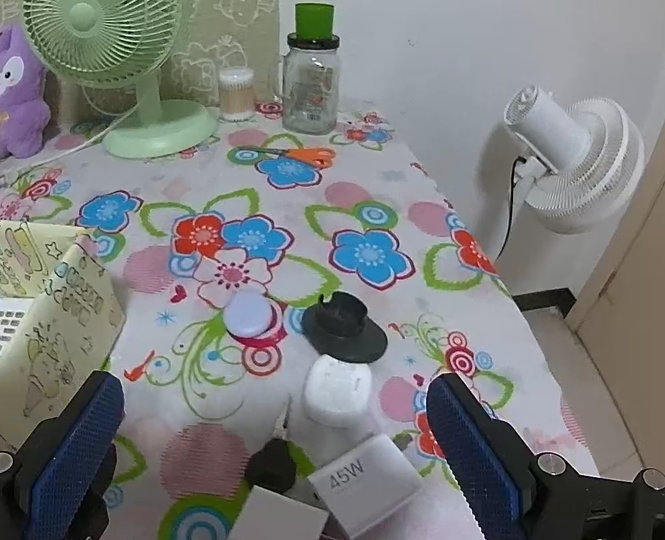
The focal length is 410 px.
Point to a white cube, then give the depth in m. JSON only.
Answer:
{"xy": [277, 532], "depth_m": 0.186}

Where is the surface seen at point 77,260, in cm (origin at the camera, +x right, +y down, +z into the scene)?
(-15.9, -0.6, 22.4)

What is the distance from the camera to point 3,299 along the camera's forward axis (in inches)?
10.92

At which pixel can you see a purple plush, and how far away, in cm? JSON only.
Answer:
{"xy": [9, 101], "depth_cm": 43.1}

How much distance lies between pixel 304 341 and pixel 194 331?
8.6 centimetres

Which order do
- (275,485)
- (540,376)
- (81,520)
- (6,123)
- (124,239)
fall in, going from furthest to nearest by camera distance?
(6,123)
(124,239)
(540,376)
(275,485)
(81,520)

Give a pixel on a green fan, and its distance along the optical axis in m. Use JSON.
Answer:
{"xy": [102, 28], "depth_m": 0.332}

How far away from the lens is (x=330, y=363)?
0.277 meters

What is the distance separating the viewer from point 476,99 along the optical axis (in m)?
0.742

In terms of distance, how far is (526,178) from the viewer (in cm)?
69.8

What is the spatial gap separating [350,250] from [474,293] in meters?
0.125

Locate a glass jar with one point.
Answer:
[310, 88]

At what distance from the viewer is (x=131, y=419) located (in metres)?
0.244

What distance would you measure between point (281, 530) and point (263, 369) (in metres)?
0.125

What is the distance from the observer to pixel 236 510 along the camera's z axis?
0.212 metres

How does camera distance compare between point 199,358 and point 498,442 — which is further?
point 199,358

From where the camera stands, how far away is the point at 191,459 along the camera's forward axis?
232mm

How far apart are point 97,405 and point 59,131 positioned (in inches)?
26.30

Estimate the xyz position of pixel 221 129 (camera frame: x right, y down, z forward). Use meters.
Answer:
(-0.159, -0.208, 0.564)

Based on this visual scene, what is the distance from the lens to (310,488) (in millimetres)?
228

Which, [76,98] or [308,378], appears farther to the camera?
[76,98]

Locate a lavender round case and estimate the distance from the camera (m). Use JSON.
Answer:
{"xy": [249, 312], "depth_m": 0.313}

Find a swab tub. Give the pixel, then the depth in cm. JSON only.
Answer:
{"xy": [236, 95], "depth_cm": 56.6}
